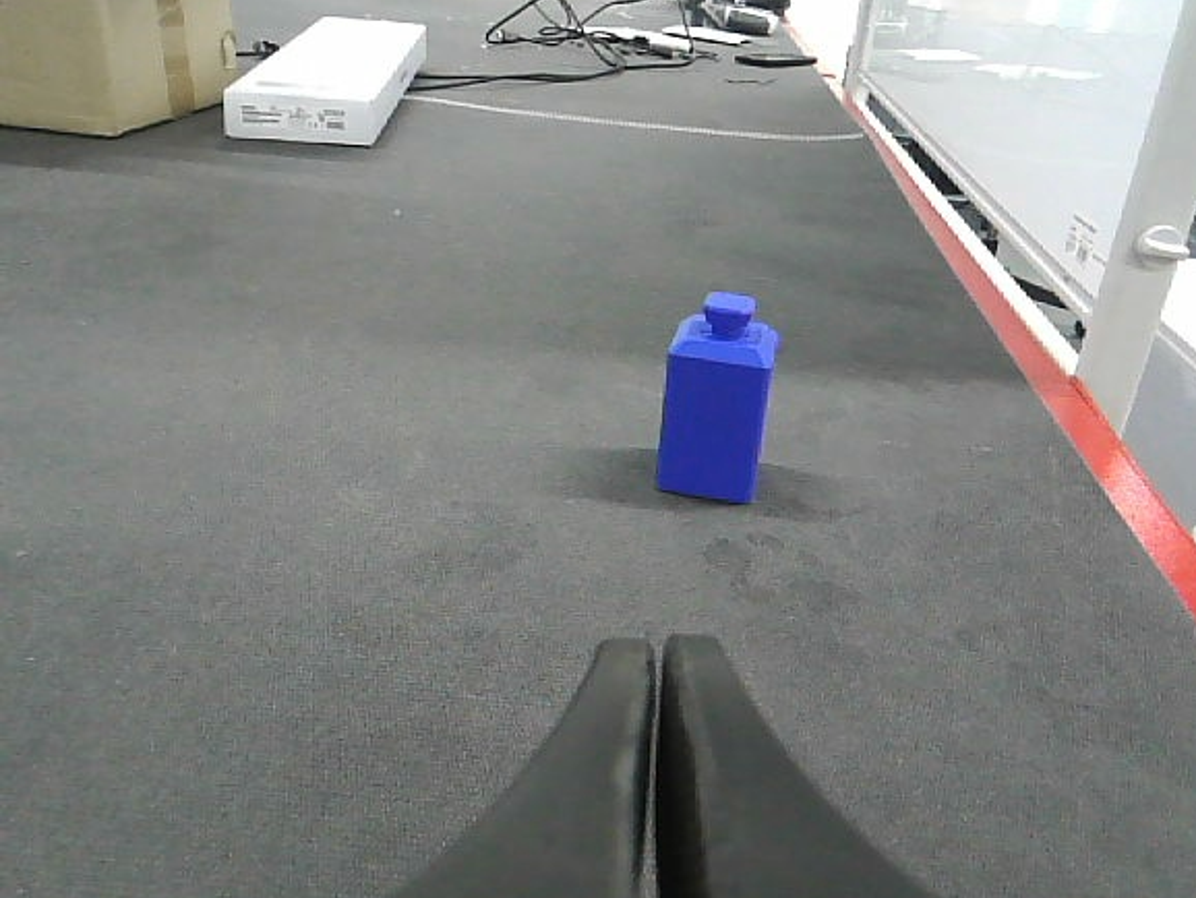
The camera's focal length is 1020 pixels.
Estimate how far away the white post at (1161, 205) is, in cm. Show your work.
True size ≈ 3.8 cm
Endpoints: (1126, 195), (1192, 214)
Size in the image = sqrt((1192 - 1126)^2 + (214 - 195)^2) = 69 px
Distance = focal length * true size / size in the image = 1020 * 3.8 / 69 = 56.2 cm
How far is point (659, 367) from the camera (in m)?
0.62
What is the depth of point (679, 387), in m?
0.45
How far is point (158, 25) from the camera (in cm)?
101.8
